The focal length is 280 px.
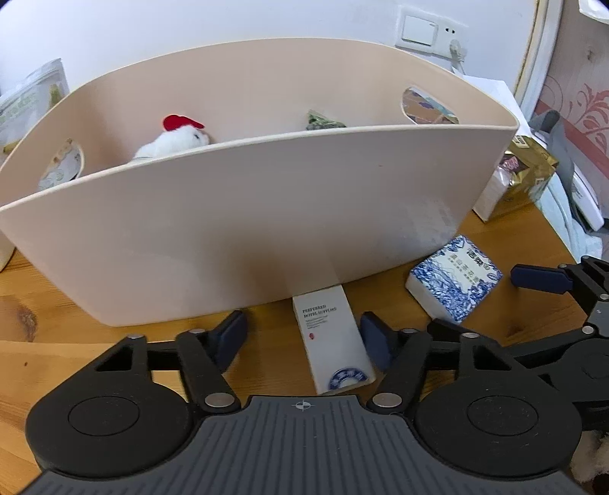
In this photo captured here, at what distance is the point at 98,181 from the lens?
63 mm

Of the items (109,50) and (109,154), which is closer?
(109,154)

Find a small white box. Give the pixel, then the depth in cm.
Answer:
(331,342), 14.2 cm

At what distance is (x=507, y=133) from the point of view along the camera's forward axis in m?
0.10

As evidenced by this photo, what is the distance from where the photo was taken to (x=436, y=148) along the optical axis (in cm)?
9.5

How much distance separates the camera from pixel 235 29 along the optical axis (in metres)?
0.34

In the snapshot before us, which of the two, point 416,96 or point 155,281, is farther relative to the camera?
point 416,96

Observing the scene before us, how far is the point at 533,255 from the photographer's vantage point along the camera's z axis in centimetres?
20.7

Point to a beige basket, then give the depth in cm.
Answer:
(267, 213), 9.6 cm

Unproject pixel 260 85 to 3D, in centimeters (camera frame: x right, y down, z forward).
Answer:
(-4.0, -15.4, 23.3)

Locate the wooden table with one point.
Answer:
[114,342]

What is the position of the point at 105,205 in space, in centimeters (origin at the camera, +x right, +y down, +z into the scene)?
(-6.0, -1.3, 7.0)

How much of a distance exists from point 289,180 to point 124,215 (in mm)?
54

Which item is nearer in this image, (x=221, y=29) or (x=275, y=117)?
(x=275, y=117)

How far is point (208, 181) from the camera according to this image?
0.08 metres

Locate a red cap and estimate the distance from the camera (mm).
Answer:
(180,122), 213 mm

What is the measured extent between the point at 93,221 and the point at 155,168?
3.1cm

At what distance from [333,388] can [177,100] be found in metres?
0.26

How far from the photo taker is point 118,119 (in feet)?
0.65

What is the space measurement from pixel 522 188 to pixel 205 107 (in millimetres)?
308

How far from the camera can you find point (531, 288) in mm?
168
